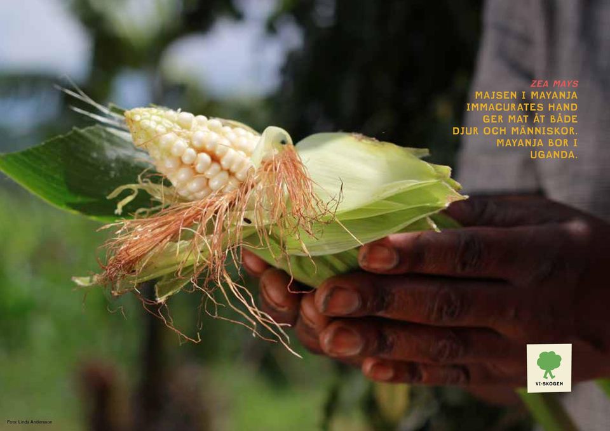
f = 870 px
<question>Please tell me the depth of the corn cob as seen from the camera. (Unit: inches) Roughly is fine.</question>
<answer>15 inches</answer>
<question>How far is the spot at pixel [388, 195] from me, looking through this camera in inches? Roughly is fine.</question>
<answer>15 inches</answer>
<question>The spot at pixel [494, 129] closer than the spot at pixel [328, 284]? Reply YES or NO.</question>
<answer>NO</answer>
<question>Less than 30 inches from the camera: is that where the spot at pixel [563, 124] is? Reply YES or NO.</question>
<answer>YES</answer>
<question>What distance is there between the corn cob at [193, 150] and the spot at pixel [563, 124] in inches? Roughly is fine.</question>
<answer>9 inches</answer>
